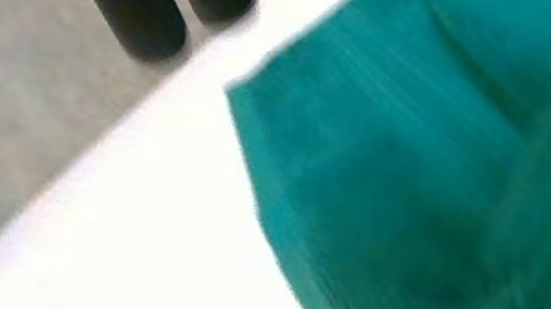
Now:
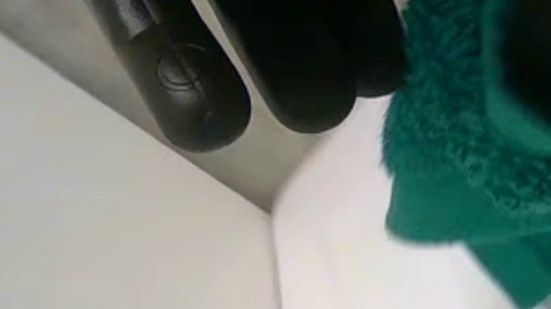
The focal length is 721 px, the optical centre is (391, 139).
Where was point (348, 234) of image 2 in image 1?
[32, 289]
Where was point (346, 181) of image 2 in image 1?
[57, 224]
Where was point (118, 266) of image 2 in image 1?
out of view
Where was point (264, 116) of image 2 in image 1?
out of view
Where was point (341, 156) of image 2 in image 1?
[64, 194]
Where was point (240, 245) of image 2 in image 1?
out of view
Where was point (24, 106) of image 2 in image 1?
out of view
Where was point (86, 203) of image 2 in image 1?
out of view
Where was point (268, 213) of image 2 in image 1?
out of view
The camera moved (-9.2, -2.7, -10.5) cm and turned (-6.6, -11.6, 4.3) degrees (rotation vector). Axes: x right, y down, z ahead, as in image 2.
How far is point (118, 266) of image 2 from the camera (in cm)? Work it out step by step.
Match in image 1: out of view, so can't triangulate
Depth: about 52.2 cm
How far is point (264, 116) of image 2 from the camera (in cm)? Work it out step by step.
Match in image 1: out of view, so can't triangulate
Depth: about 77.7 cm
